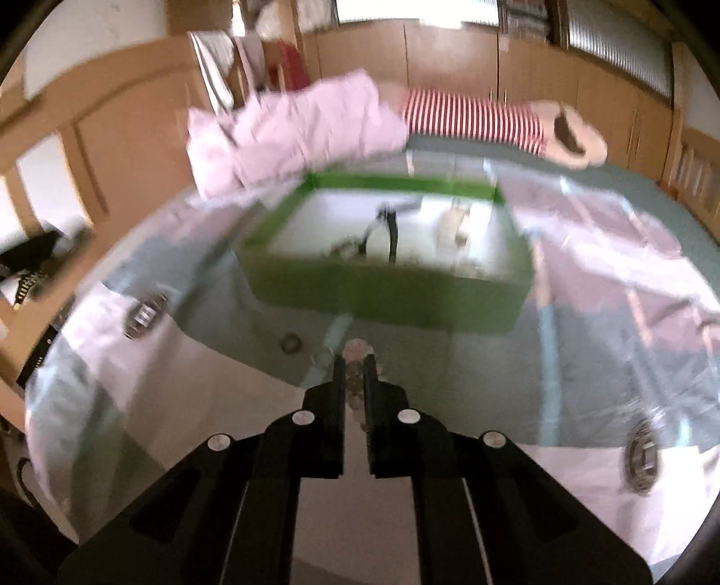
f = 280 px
**Which is at a greater distance from the camera, point 434,262 or point 478,167?**
point 478,167

**Where along the depth axis is point 199,225, counting from the camera? [cm] Digits only.**
46.5

**Tell me the distance from the viewpoint to point 317,157. [cm] Digits only.**
55.8

**For this image, determine the depth of point 541,130. [cm] Digits only.**
65.9

**Where along the depth axis is point 492,159, counting from the camera? [cm] Digits only.**
61.5

**How far away from the viewer does point 537,144 sit? [cm] Digits only.**
67.5

